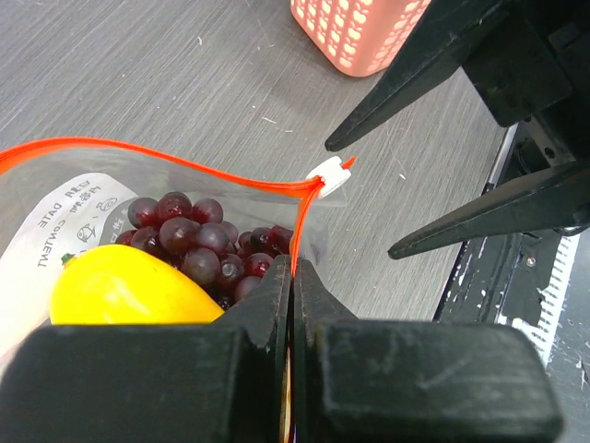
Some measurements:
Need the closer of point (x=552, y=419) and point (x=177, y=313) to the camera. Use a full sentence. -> Checking point (x=552, y=419) against point (x=177, y=313), the one with less depth is point (x=552, y=419).
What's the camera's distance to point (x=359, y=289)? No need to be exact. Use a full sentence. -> From where the picture was taken, point (x=359, y=289) is about 0.38 meters away.
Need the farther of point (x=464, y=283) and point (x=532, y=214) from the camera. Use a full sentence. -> Comparing point (x=532, y=214) and point (x=464, y=283), the more distant object is point (x=464, y=283).
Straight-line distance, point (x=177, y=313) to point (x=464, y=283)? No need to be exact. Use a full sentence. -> distance from point (x=177, y=313) to point (x=464, y=283) is roughly 0.34 meters
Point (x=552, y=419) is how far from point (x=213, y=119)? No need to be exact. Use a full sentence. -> A string stretched from point (x=213, y=119) to point (x=552, y=419) would measure 0.42 meters.
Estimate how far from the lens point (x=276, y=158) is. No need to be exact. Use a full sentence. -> As far as I can tell, point (x=276, y=158) is 0.41 meters from the camera.
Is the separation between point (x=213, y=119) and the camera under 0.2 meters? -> No.
